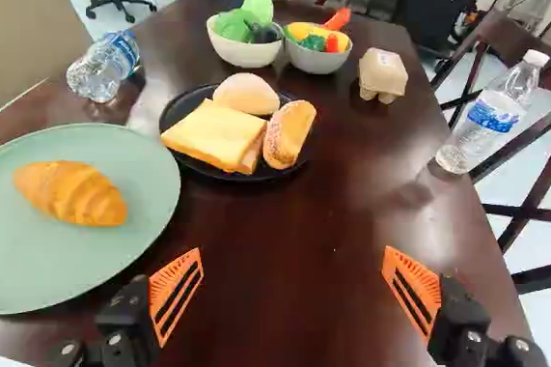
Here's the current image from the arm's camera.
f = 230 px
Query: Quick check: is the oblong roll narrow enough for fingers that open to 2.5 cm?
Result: No.
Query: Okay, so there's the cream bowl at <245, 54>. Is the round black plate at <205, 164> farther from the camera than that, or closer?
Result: closer
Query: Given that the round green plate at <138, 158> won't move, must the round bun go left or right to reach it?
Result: left
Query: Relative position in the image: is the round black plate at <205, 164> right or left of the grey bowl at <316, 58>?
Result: left
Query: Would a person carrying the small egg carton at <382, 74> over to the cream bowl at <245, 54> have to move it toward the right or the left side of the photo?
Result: left
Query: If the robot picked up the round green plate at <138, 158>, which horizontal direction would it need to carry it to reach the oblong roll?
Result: right
